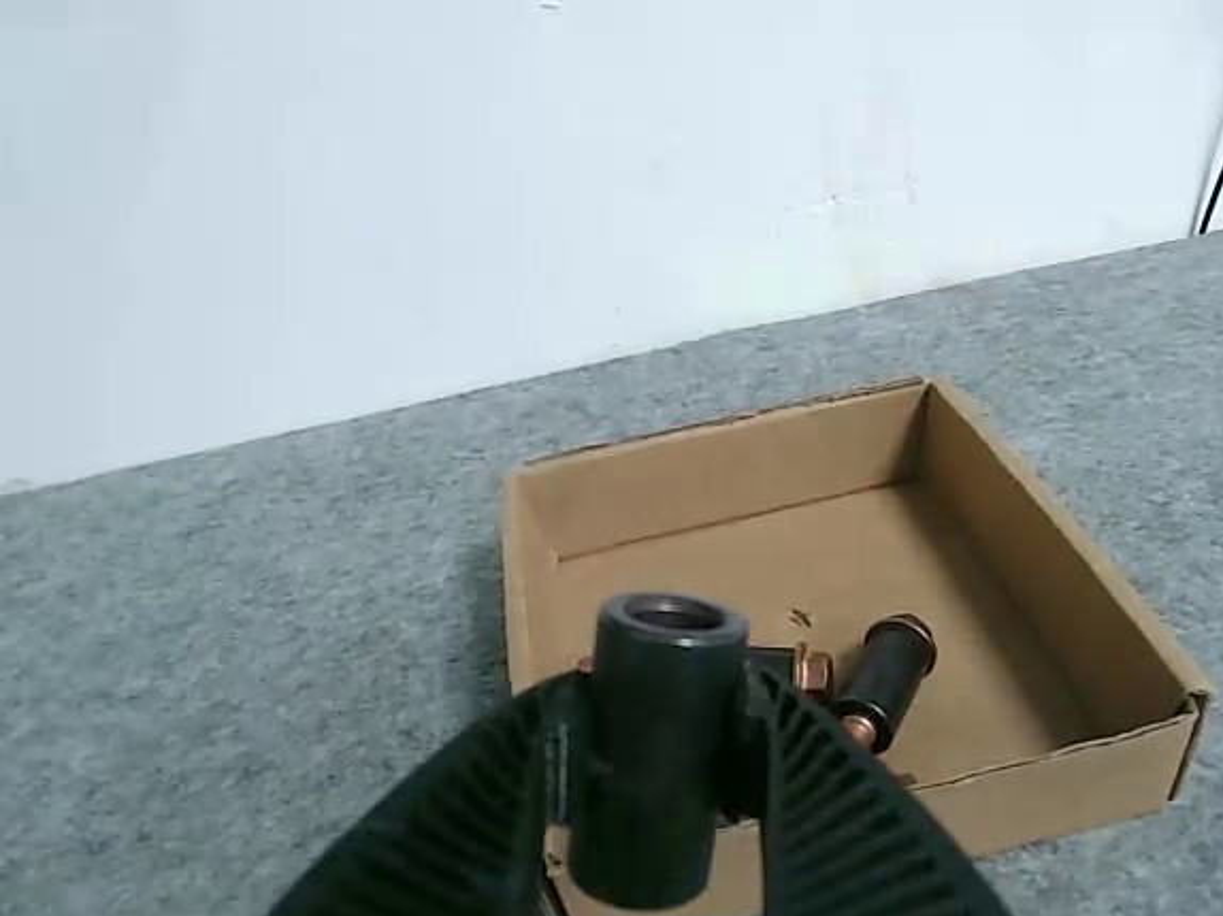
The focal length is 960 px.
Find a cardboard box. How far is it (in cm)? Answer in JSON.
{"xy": [832, 516], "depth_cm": 34.0}
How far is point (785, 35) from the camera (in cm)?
41.1
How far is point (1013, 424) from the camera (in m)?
0.38
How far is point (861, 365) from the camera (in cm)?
43.5
